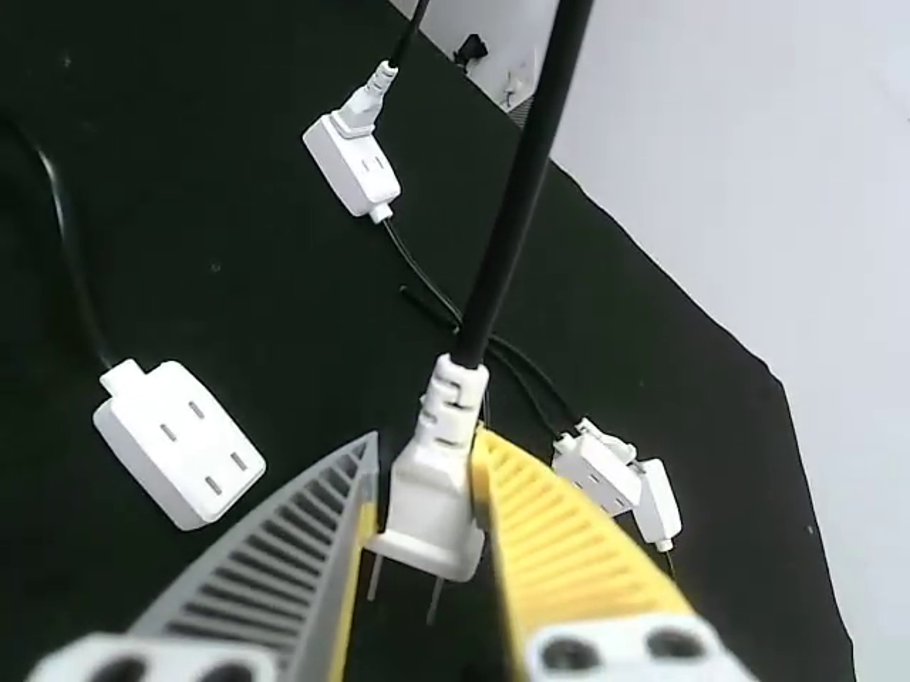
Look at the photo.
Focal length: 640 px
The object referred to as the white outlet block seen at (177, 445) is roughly 6 centimetres long.
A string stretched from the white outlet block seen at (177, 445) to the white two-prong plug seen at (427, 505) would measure 12 centimetres.
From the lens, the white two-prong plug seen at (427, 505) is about 12 centimetres away.
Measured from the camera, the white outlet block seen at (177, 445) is 21 centimetres away.
